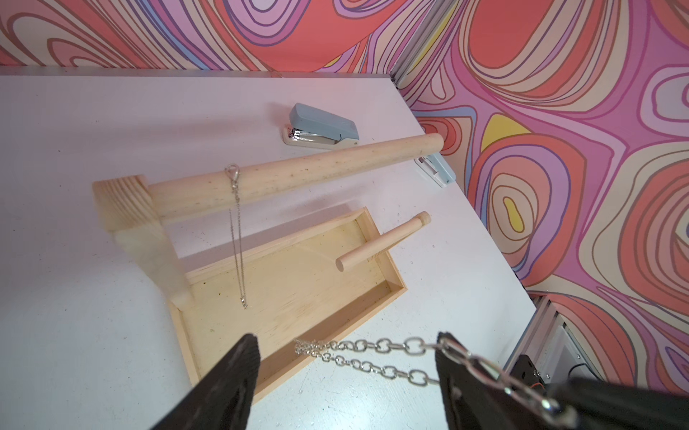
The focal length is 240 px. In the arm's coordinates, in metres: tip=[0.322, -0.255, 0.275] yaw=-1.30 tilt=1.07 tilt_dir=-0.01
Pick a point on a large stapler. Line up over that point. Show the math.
Large stapler: at (321, 130)
Spot straight below the gripper: (249, 358)
Error right in the image: about 0.055 m
Error up in the image: about 0.344 m
Image right, in the arm's axes = (cos(yaw), sin(yaw)) = (cos(-1.30), sin(-1.30)) = (0.267, -0.964)
Image up, in the arm's axes = (-sin(yaw), cos(yaw)) = (0.964, 0.267)
Move = error right * image right + error up * image up = 0.055 * (0.267, -0.964) + 0.344 * (0.964, 0.267) = (0.346, 0.039) m
Target = tip + move = (0.322, -0.255) + (0.346, 0.039) = (0.668, -0.216) m
Length of the move = sqrt(0.346^2 + 0.039^2) = 0.348 m
Lined up before the move (within 0.02 m)? 0.348 >= 0.02, so no
